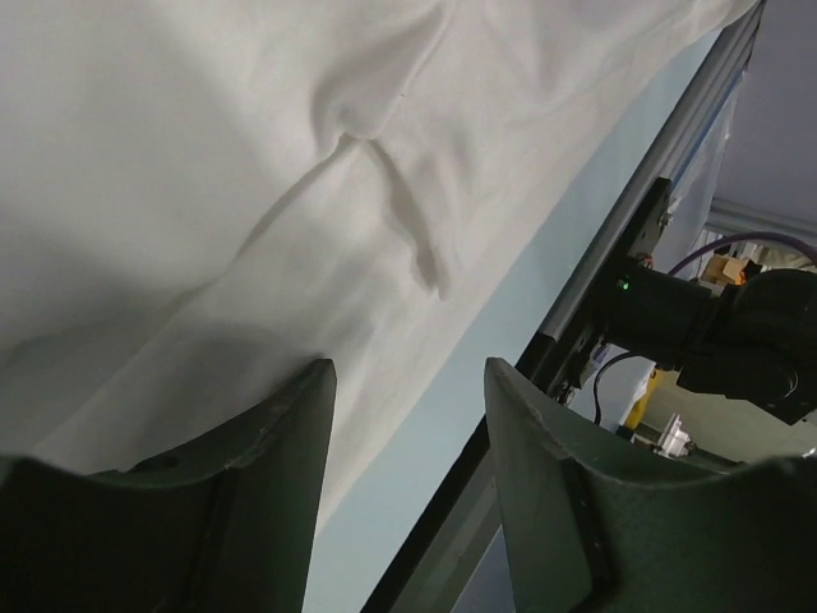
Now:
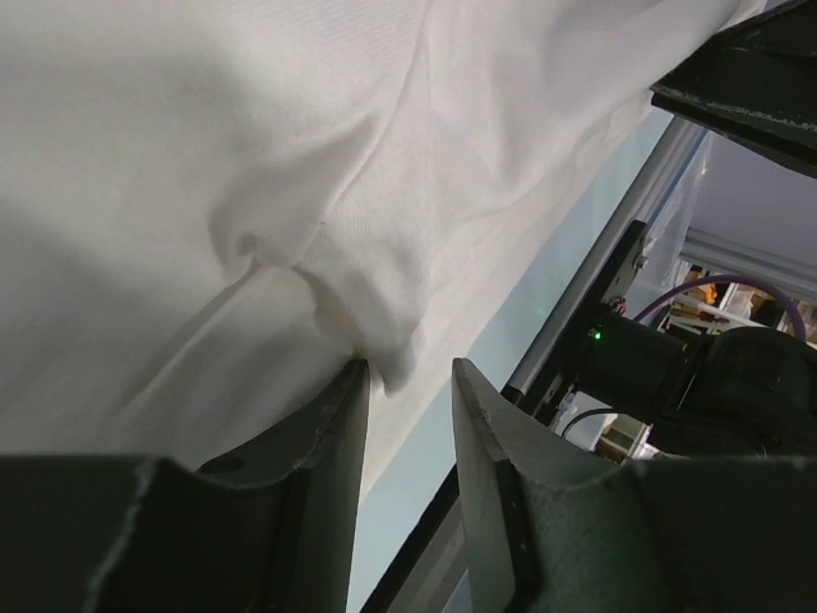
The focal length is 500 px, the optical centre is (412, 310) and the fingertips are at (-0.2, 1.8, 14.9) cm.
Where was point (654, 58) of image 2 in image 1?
out of view
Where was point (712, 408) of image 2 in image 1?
[742, 340]
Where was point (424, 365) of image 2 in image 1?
[470, 281]
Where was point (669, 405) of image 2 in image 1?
[699, 343]
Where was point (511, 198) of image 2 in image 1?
[547, 107]
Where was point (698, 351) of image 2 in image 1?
[725, 297]
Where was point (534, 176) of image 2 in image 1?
[567, 88]
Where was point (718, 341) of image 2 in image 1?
[744, 287]
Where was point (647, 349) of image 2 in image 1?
[674, 296]
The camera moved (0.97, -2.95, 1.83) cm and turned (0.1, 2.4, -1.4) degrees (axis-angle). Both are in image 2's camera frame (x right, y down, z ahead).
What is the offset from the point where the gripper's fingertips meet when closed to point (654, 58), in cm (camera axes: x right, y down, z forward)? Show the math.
Same point in image 1: out of view, so can't triangulate
Depth: about 15.6 cm
Right of the camera = (x - centre x) * depth / focal length = (654 - 412) * 15.6 / 500 = 7.6 cm
Down from the camera = (y - centre y) * depth / focal length = (58 - 310) * 15.6 / 500 = -7.9 cm
Offset = (right, down, depth) - fingertips = (7.6, -7.9, 15.6) - (-0.2, 1.8, 14.9) = (7.8, -9.7, 0.7) cm
Between the fingers? no
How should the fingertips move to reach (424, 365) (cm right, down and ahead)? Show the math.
Same point in image 1: (470, 281)
Lens distortion: small
Without the rotation = (470, 281) rotated by (-0.1, -2.4, 1.4) degrees = (450, 283)
Shift in y = 283 - 365 = -82 px
Pixels from centre = 283 - 310 = -27 px
Depth = (focal length * move down - pixels from centre * move ahead) / shift = (500 * (-2.95) - (-27) * 1.83) / (-82) = (-1475 - (-49.41)) / (-82) = -1425.59 / (-82) = 17.4 cm
Right of the camera = (x - centre x) * depth / focal length = (424 - 412) * 17.4 / 500 = 0.4 cm
Down from the camera = (y - centre y) * depth / focal length = (365 - 310) * 17.4 / 500 = 1.9 cm
Offset = (right, down, depth) - fingertips = (0.4, 1.9, 17.4) - (-0.2, 1.8, 14.9) = (0.6, 0.1, 2.5) cm
Between the fingers? no
